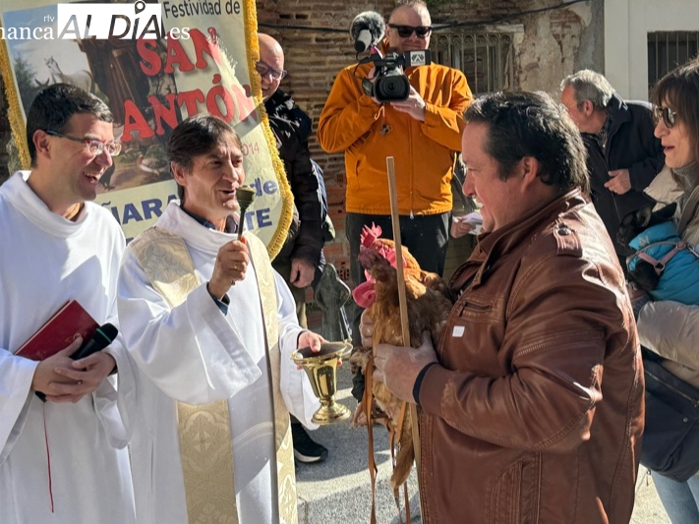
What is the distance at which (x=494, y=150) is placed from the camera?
6.78ft

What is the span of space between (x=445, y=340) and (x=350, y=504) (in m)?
2.49

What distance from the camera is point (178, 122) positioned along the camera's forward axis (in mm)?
4635

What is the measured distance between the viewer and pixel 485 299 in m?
2.06

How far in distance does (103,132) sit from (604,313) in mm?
1902

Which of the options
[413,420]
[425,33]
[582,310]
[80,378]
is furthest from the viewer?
[425,33]

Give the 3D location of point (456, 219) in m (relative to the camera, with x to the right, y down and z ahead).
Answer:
(0.60, -0.24, 4.69)

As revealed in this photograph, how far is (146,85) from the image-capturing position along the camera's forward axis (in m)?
4.57

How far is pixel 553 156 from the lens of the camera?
2057mm

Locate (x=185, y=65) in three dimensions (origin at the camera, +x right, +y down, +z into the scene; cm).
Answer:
(-92, -110, 465)

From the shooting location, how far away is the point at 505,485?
6.59 ft

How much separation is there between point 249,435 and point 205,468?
0.66 feet

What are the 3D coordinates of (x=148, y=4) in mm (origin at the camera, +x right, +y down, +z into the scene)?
(-1105, -1419, 4554)

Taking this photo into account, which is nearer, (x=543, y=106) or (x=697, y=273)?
(x=543, y=106)

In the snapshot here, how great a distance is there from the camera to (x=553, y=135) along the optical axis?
2.05 m

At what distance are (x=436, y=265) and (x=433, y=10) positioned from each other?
489 centimetres

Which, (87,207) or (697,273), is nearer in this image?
(697,273)

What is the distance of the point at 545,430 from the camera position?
189 centimetres

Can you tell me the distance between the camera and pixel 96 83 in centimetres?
446

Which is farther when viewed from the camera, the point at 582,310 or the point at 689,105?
the point at 689,105

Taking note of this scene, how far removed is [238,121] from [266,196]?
1.50 ft

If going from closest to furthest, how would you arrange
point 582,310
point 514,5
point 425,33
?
point 582,310
point 425,33
point 514,5

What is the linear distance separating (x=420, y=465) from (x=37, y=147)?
5.75 ft
